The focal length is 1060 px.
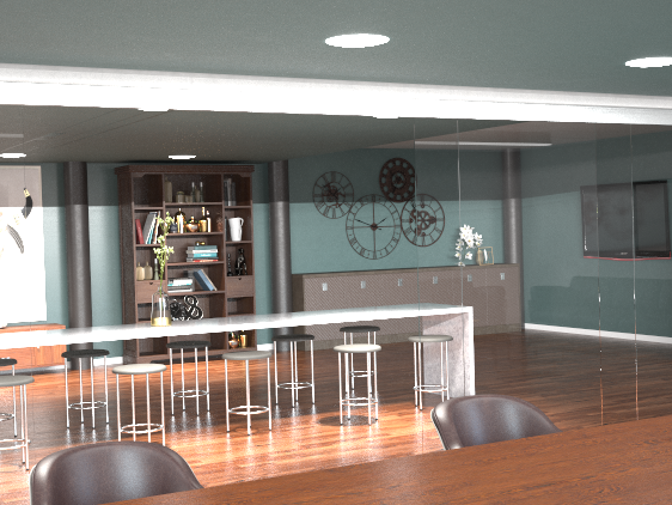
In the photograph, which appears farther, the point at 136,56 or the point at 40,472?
the point at 136,56

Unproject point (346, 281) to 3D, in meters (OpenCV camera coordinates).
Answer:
(0.11, 0.32, 11.64)

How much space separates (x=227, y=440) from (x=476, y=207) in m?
2.20

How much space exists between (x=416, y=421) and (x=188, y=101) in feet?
10.1

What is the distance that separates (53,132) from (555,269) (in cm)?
361

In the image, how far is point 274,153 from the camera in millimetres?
10081

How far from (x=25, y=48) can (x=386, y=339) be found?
821cm

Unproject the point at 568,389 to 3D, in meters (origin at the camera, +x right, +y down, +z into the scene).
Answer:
(1.34, 0.79, 6.09)

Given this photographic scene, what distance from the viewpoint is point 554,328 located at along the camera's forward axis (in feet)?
19.8

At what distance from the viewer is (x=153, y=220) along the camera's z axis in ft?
34.6

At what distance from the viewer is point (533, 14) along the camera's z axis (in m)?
3.71

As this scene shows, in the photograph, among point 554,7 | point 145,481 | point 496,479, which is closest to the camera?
point 496,479

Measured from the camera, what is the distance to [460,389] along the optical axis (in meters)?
5.73

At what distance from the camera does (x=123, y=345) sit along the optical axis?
35.2ft

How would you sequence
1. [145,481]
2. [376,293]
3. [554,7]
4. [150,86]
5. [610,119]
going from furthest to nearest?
[376,293] > [610,119] > [150,86] > [554,7] > [145,481]

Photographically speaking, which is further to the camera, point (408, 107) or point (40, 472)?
point (408, 107)

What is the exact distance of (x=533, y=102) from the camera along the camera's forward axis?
5842mm

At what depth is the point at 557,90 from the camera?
585 centimetres

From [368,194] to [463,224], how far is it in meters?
6.56

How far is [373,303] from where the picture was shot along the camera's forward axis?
465 inches

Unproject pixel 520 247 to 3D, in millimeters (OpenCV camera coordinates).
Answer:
(1031, -30, 5915)

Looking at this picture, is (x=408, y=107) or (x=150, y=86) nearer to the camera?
(x=150, y=86)

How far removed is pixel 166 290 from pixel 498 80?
19.2 feet
